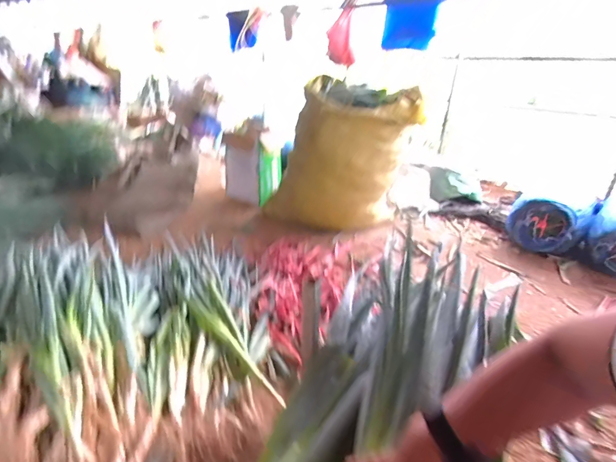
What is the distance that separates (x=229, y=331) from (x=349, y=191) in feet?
3.20

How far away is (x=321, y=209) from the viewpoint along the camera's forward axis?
1.84 meters

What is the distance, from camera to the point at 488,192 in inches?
81.72

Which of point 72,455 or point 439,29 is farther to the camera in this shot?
point 439,29

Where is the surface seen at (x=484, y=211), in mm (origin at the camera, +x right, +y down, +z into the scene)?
(975, -106, 1931)

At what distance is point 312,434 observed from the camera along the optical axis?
0.54 metres

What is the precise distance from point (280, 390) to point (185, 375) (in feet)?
0.85

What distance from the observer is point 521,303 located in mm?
1261

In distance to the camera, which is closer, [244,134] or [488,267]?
[488,267]

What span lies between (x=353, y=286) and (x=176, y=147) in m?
1.83

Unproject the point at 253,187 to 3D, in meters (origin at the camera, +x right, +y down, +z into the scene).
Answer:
(-0.362, -0.285, 2.310)

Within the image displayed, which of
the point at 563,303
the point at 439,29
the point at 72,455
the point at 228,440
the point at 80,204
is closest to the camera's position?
the point at 72,455

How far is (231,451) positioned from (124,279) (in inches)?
22.34

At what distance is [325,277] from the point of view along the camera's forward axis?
144.7 centimetres

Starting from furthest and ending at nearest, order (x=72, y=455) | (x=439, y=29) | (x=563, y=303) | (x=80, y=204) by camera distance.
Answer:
(x=439, y=29)
(x=80, y=204)
(x=563, y=303)
(x=72, y=455)

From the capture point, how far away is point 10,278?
93.8 cm

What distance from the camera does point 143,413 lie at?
0.72 m

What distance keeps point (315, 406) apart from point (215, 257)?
836 mm

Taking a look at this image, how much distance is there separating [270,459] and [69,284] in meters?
0.70

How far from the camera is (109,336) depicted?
0.81 m

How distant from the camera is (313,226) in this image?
1.92 metres

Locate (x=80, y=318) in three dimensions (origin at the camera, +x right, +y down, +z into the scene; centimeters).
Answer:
(-52.1, 20.1, 80.2)

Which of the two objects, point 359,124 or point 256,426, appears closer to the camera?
point 256,426
